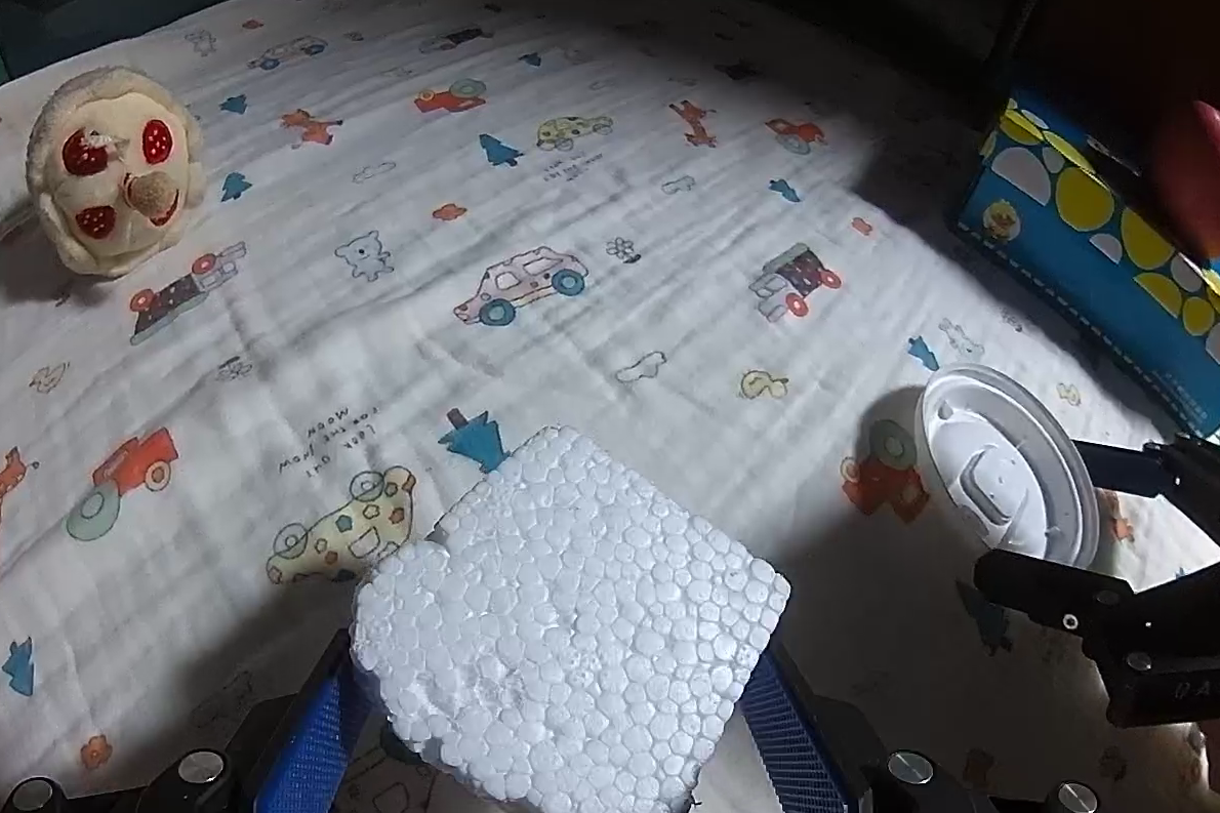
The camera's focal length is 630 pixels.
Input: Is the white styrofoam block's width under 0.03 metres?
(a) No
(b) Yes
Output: a
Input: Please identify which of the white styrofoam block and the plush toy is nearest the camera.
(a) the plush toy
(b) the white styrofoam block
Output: b
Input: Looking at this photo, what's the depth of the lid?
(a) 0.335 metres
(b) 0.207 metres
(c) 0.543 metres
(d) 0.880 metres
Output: b
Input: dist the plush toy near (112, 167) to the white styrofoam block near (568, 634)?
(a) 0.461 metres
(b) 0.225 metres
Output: b
